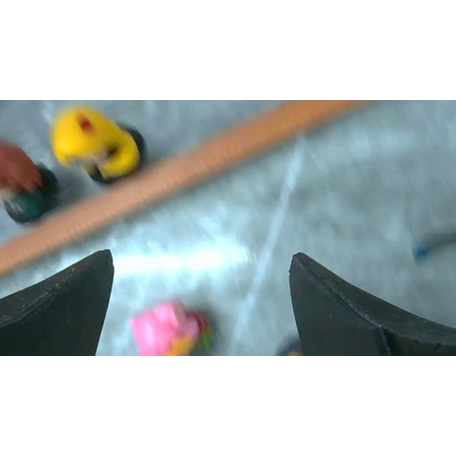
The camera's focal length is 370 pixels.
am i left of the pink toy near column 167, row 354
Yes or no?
no
